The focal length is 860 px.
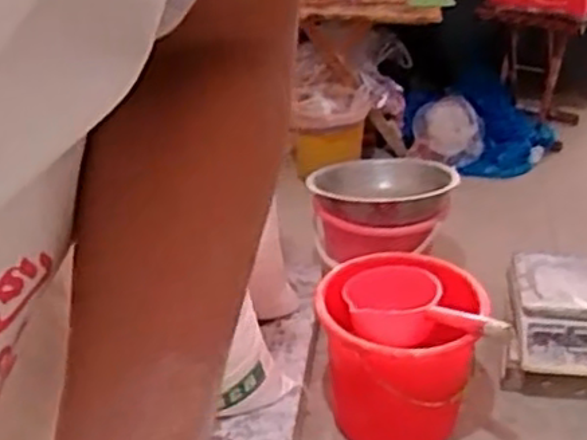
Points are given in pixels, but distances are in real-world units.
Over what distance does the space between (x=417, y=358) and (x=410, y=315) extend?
0.407ft

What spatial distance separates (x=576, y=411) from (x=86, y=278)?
1604mm

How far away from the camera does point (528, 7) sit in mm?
2654

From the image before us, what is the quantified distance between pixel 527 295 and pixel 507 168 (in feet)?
2.86

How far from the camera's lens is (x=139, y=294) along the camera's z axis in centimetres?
32.3

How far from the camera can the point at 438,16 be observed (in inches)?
98.93

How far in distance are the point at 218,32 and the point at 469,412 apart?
149.4cm

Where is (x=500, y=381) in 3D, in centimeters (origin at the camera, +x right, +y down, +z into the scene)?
(45.0, 35.2, 183.1)

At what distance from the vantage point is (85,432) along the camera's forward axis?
30.6 centimetres

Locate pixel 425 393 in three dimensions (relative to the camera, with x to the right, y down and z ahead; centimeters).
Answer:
(23.5, 31.0, 150.4)

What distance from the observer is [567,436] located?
1727 millimetres

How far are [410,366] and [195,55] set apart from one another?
1206mm

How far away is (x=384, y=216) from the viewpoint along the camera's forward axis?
6.352 feet

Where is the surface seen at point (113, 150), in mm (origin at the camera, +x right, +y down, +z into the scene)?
(-75, -29, 365)

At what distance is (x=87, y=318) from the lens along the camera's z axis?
350mm

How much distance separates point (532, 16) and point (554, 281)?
1098 millimetres

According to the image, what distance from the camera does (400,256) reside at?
177.0 centimetres

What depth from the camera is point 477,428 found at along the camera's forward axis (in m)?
1.71
